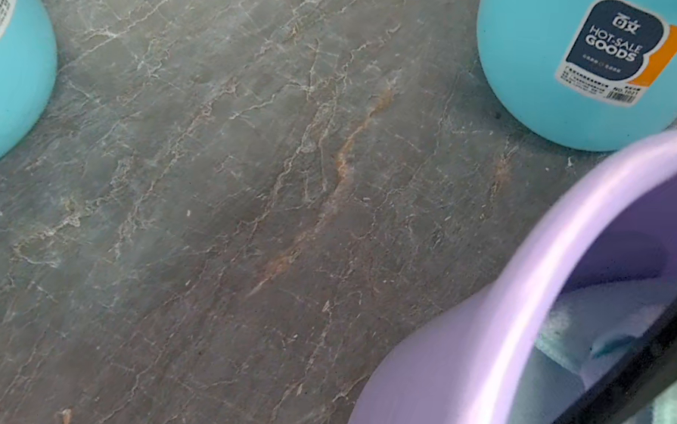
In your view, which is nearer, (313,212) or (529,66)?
(529,66)

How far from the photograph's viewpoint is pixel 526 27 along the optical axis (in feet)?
0.95

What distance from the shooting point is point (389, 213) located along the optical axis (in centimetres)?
34.2

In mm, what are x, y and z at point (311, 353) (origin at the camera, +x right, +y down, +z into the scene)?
(-13, 78, 305)

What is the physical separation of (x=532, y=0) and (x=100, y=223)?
286 millimetres

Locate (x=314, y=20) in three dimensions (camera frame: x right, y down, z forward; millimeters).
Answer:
(-14, -140, 418)

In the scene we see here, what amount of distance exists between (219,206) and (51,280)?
0.10 m

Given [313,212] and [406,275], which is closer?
[406,275]

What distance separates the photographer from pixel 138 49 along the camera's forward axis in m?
0.41

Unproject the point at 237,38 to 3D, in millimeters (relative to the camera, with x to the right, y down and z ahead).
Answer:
(-69, -121, 411)

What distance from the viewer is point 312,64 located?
399 mm

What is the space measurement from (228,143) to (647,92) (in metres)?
0.27

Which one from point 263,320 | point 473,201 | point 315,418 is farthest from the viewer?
point 473,201

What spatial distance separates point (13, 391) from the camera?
1.010ft

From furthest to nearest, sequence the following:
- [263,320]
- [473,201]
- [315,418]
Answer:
[473,201]
[263,320]
[315,418]

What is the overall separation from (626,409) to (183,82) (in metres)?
0.35

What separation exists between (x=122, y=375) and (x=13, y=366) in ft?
0.18

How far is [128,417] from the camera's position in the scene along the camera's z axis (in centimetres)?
29.8

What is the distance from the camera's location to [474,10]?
0.42 metres

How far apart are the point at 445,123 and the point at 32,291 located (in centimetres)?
27.3

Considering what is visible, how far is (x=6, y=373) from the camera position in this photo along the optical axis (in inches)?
12.28

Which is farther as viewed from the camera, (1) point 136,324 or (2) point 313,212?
(2) point 313,212

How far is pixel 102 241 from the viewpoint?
34.3 centimetres
